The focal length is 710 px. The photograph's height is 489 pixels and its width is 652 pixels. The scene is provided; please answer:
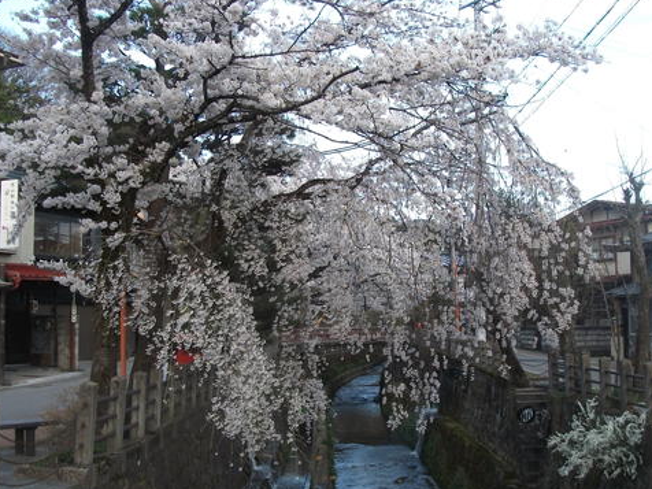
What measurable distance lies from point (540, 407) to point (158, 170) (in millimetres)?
10052

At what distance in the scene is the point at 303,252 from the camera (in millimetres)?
11400

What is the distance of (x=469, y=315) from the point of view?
447 inches

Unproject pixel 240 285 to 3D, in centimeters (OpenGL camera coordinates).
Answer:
(-121, -58, -1012)

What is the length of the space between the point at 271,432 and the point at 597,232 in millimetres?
28072

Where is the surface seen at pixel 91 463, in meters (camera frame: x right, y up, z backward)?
(-2.68, -2.50, -8.10)

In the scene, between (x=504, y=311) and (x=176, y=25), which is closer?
(x=176, y=25)

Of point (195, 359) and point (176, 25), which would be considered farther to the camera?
point (195, 359)

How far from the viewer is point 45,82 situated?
454 inches

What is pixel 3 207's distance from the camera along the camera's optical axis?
21.9 m

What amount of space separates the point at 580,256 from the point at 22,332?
26885 mm

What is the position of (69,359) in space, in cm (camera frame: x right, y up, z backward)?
(-1082, -486, -3013)

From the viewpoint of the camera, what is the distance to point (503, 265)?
986 cm

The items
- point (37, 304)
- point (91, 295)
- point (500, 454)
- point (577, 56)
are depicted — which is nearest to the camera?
point (577, 56)

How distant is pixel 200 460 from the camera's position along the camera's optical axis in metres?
13.0

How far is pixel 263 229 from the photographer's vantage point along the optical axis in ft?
38.7

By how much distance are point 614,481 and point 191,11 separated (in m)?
9.15

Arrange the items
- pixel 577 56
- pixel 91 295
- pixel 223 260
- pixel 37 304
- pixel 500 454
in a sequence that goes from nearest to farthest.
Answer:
pixel 577 56 → pixel 91 295 → pixel 223 260 → pixel 500 454 → pixel 37 304

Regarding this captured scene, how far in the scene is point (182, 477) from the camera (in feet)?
38.3

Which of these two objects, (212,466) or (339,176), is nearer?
(339,176)

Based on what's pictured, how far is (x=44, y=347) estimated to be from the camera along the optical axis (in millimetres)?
30807

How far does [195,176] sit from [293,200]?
1.63 metres

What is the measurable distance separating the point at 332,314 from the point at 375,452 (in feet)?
49.1
